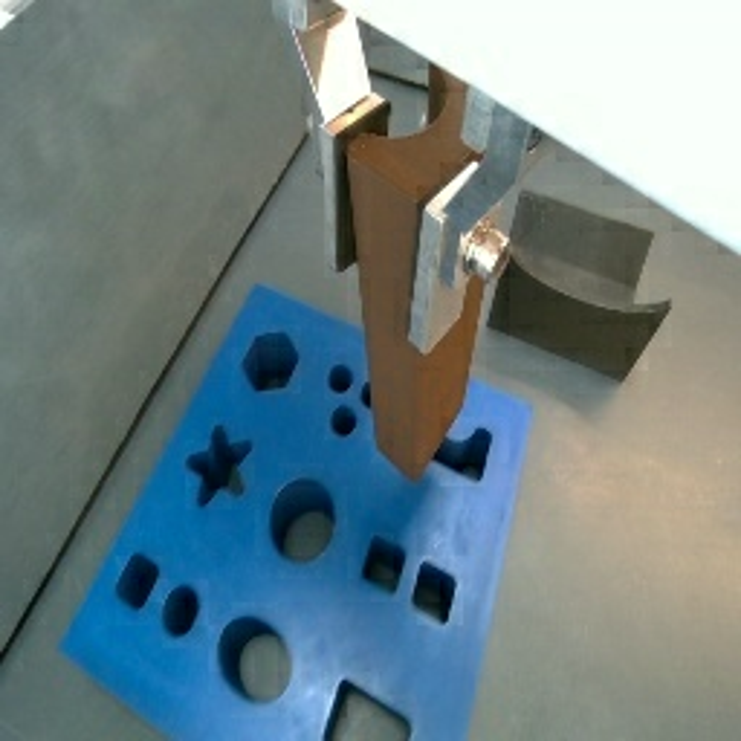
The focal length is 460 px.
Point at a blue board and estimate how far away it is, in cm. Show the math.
Location: (212, 557)
Edge pixels: (149, 482), (488, 632)
Size in pixels = sqrt((488 - 149)^2 + (632 - 482)^2) = 371 px
Actual size: about 22.9 cm
Distance from the camera = focal length * actual size / size in pixels = 460 * 22.9 / 371 = 28.4 cm
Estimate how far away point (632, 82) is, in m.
0.065
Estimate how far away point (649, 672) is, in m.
0.294
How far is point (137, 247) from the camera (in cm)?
38.3
